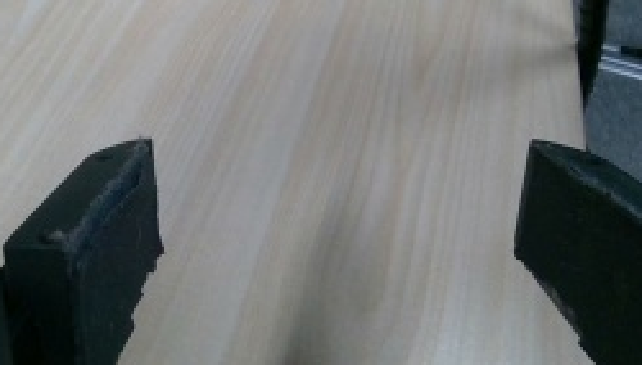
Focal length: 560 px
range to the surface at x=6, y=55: 20.0 cm
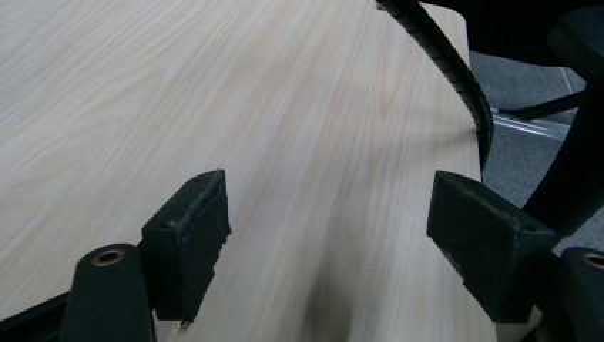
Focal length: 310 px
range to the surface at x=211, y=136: 19.6 cm
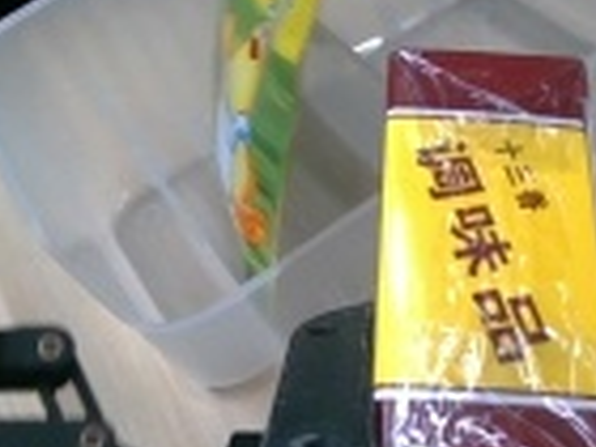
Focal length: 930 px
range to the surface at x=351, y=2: 41.7 cm
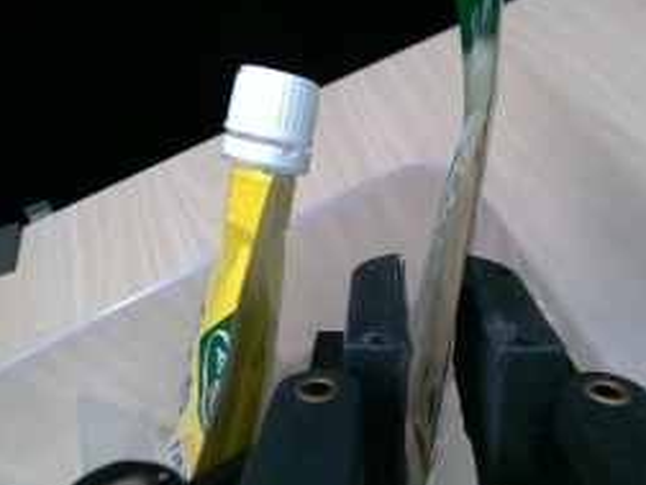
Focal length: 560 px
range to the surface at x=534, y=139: 34.2 cm
